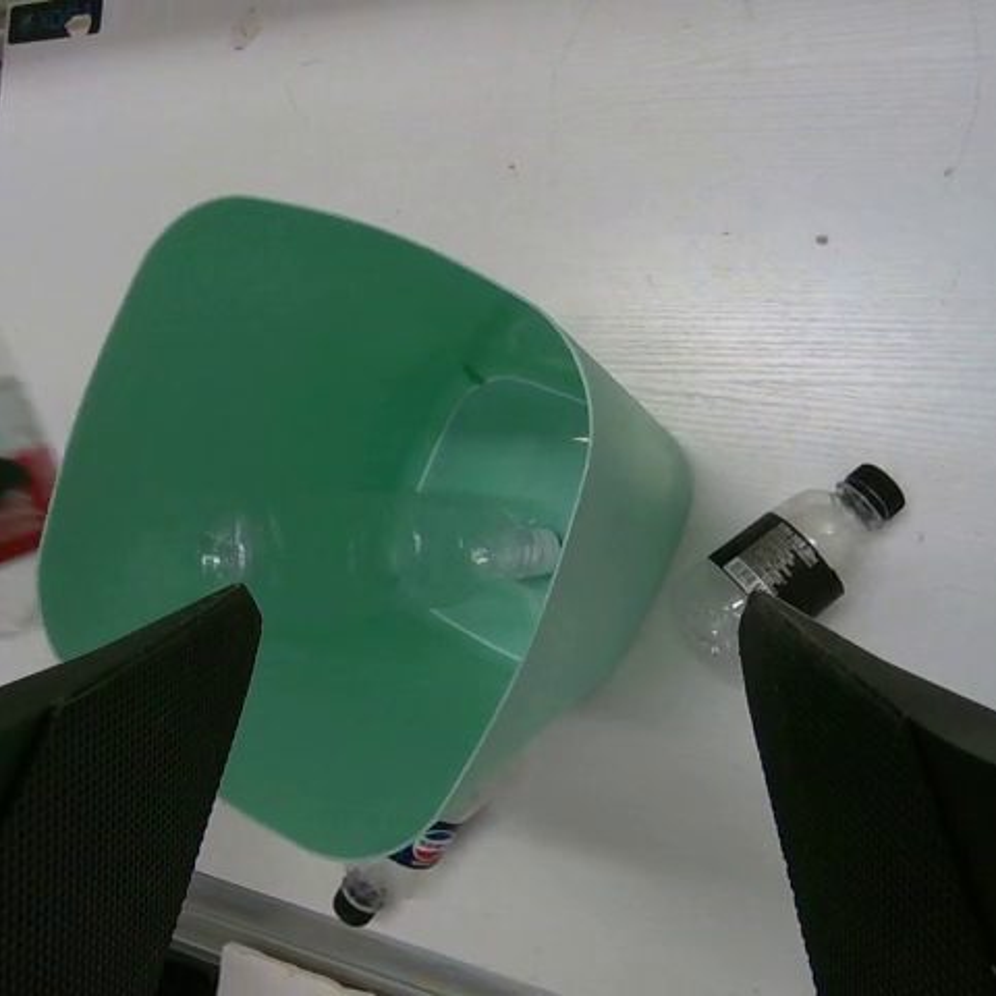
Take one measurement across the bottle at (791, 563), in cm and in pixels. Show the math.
True size ≈ 14.4 cm
Edges: (686, 634), (901, 490)
Size in pixels = √((901 - 686)² + (634 - 490)²) = 259 px
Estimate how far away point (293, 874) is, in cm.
58.6
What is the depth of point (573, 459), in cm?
51.5
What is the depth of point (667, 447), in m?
0.441
